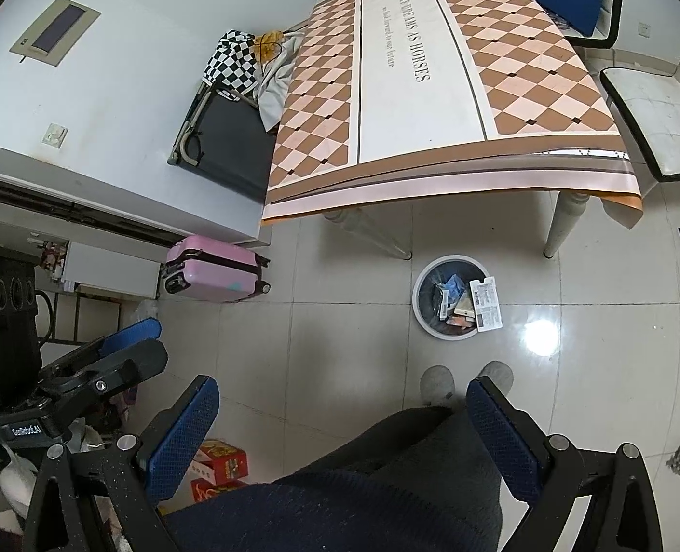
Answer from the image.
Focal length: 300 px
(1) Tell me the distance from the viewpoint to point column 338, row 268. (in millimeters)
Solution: I'd say 1321 mm.
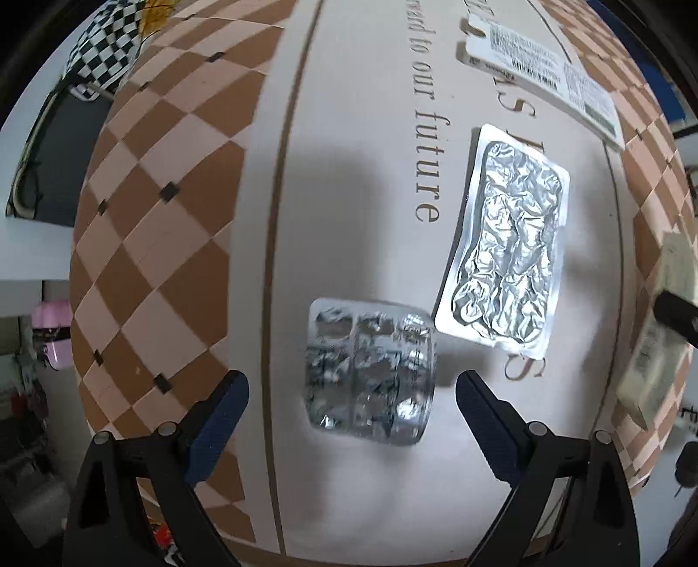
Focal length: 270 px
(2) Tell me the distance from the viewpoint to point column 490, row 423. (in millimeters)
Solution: I'd say 73 mm.
